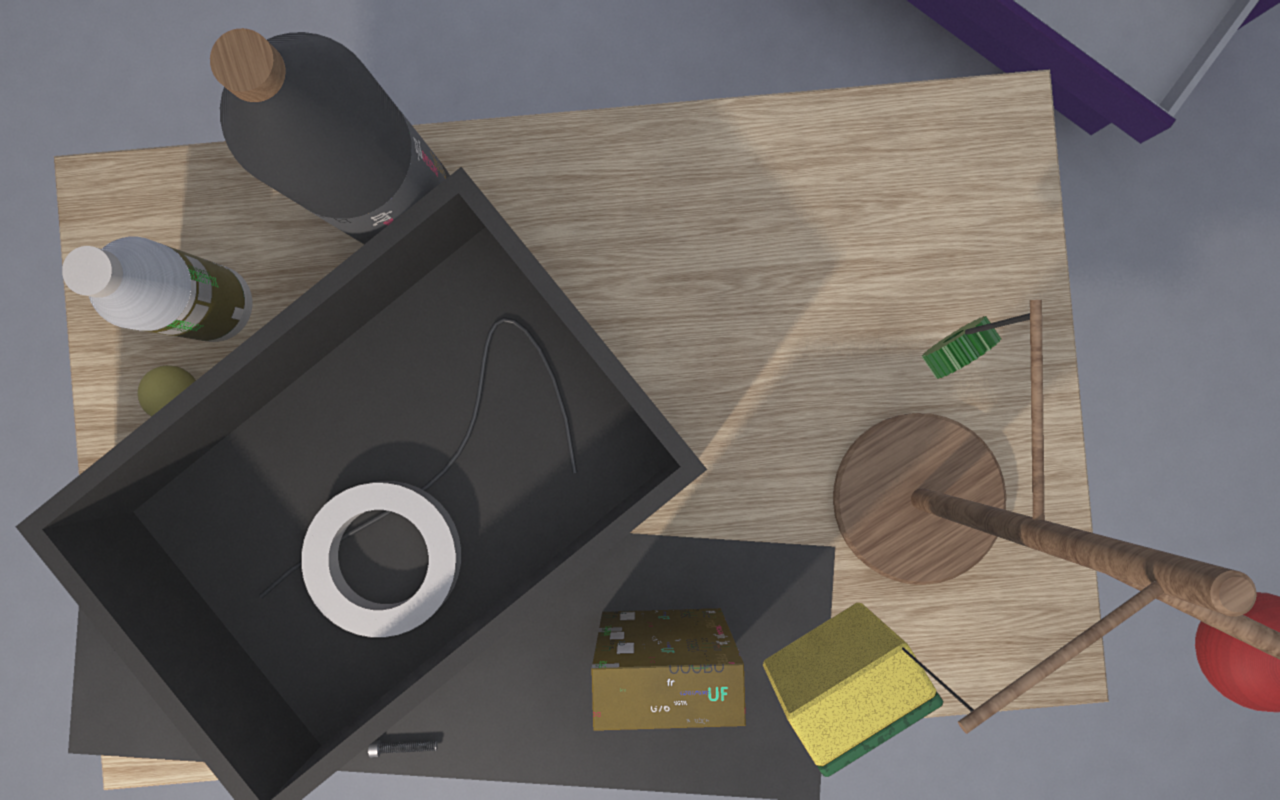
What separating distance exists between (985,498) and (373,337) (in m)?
0.492

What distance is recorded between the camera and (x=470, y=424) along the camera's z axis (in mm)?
762

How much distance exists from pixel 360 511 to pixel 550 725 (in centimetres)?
22.3

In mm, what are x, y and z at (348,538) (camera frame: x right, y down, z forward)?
(-228, 108, 765)

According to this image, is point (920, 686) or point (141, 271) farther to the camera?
point (141, 271)

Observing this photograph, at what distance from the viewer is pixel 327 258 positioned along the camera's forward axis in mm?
772

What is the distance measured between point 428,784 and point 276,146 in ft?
4.319

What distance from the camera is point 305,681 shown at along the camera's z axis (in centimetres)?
76.3

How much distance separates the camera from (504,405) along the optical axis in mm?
767

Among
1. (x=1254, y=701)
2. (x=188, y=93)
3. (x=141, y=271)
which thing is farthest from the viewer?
(x=188, y=93)

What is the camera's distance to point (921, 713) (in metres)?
0.497

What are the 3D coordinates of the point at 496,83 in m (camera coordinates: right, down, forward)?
(-0.234, -0.516, 1.595)

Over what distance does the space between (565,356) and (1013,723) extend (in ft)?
3.896

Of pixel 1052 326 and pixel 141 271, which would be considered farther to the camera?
pixel 1052 326

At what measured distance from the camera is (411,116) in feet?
5.229

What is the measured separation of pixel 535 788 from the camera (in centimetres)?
157.9

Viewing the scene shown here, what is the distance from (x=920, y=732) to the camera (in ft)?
5.185

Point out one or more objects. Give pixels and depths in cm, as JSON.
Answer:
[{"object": "ball", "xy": [162, 387], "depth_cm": 72.8}, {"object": "sponge", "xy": [849, 687], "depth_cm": 49.7}]
